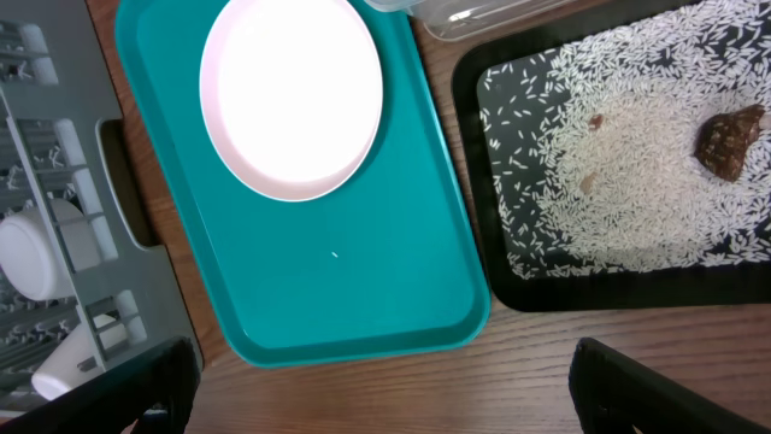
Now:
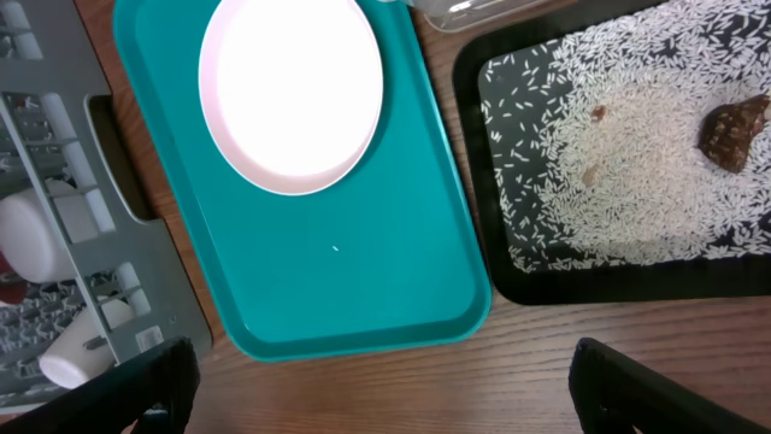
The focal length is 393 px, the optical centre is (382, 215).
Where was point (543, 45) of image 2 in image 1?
[541, 54]
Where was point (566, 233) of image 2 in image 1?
[565, 240]
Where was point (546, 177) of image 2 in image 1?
[544, 185]
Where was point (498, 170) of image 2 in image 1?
[496, 177]
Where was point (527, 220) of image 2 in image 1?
[525, 226]
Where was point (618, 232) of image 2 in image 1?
[616, 239]
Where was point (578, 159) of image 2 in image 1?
[576, 167]
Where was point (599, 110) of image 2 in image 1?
[596, 118]
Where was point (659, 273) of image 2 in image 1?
[657, 280]
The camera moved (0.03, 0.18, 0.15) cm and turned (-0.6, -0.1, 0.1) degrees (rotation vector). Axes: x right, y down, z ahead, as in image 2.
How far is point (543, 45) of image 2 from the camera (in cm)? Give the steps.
In image 1: (541, 54)
Lens distortion: small
Corrected for the turn = (541, 54) rotated by (0.6, 0.1, -0.1) degrees = (542, 49)
Disparity in y = 49 - 45 = 4 px, too small to triangulate
Depth by eye ≈ 26.7 cm
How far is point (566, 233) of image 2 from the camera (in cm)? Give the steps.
In image 1: (565, 240)
Lens distortion: small
Corrected for the turn = (565, 240) rotated by (0.6, 0.1, -0.1) degrees = (566, 236)
Disparity in y = 236 - 233 = 3 px, too small to triangulate
Depth by eye ≈ 29.1 cm
